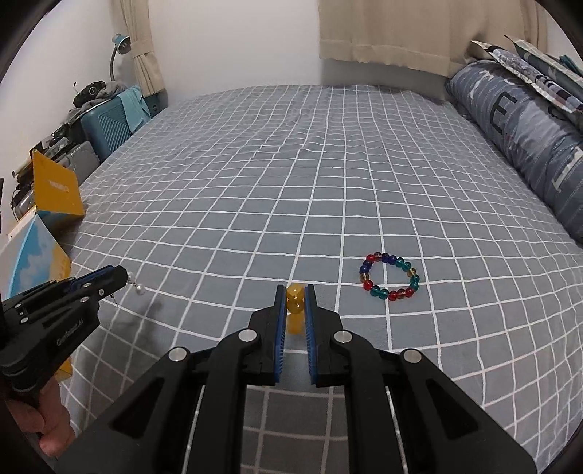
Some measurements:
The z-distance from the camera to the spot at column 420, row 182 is 36.7 cm.
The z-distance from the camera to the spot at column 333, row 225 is 29.0 cm.
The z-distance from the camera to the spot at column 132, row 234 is 29.8 cm.
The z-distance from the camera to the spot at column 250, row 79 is 83.6 cm.
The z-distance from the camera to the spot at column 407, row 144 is 49.7 cm.
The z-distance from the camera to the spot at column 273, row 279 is 23.1 cm.
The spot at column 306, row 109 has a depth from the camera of 67.9 cm.
